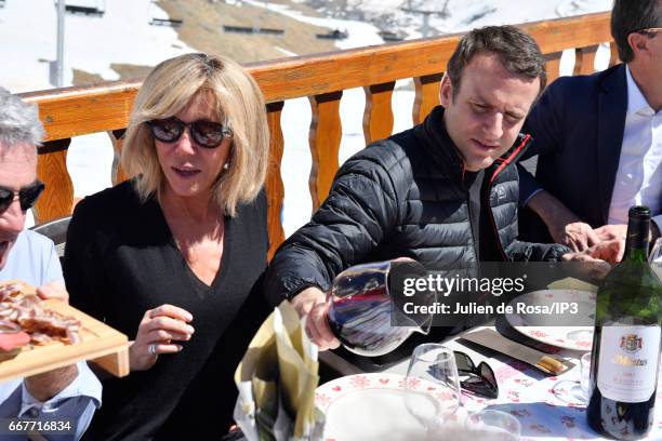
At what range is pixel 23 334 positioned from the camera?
1054mm

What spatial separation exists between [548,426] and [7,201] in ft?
3.47

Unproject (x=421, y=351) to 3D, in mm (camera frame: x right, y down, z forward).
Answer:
(145, 211, 1196)

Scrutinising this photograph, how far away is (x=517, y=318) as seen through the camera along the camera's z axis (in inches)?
65.6

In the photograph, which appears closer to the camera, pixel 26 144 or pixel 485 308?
pixel 26 144

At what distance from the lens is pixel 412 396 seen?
1150mm

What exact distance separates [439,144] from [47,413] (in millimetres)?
1136

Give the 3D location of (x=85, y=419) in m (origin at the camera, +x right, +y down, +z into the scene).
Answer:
(-0.48, 0.39, 1.46)

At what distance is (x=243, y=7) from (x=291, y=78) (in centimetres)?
3080

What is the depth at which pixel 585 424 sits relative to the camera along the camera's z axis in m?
1.30

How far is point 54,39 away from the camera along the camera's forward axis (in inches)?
968

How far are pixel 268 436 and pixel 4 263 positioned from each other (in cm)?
84

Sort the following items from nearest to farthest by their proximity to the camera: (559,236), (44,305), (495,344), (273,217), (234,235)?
(44,305) < (495,344) < (234,235) < (559,236) < (273,217)

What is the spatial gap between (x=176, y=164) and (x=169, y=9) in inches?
1141

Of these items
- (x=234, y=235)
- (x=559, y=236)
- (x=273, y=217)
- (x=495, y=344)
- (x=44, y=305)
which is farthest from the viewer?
(x=273, y=217)

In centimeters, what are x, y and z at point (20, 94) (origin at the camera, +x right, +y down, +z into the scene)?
(-83, -34, 200)

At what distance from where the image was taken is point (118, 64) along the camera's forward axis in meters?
26.5

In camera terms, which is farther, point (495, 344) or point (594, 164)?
point (594, 164)

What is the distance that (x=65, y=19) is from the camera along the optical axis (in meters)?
25.6

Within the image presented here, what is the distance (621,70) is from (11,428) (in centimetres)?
209

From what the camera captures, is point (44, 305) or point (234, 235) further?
point (234, 235)

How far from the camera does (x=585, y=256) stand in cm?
199

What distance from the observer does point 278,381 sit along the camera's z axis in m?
0.88
